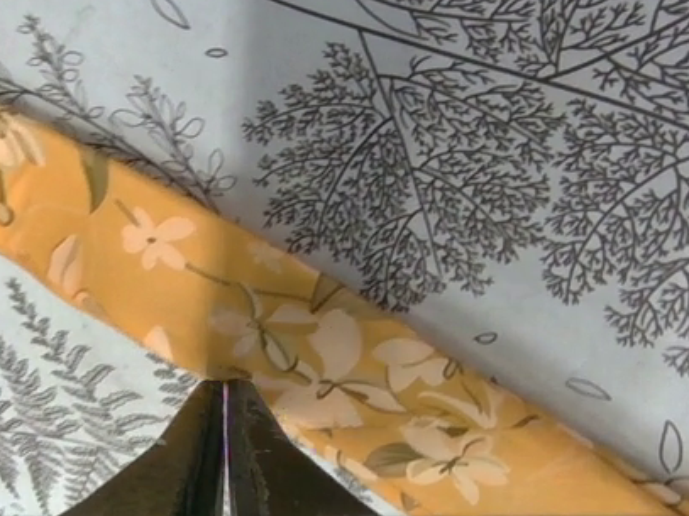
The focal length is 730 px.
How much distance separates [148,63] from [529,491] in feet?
0.35

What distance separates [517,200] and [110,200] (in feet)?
0.25

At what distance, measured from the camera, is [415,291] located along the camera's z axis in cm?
13.9

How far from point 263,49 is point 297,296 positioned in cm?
4.6

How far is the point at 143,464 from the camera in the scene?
0.10 m

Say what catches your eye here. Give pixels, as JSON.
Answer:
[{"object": "tie", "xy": [300, 342]}]

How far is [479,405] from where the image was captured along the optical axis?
141 millimetres

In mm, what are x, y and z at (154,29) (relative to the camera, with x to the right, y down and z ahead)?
(-35, -41, 132)

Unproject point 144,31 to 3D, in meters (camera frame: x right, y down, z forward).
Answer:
(-0.037, -0.041, 0.132)

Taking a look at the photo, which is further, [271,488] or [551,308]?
[551,308]

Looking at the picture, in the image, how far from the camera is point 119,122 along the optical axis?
0.468 feet

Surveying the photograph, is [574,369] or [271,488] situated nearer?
[271,488]

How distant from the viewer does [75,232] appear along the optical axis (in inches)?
5.85

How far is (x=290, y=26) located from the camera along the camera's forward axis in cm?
12.4

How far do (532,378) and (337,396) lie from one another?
0.04 meters

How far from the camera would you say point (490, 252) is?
13.1 centimetres

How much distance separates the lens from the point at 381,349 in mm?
141

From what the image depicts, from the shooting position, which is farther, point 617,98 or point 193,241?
point 193,241
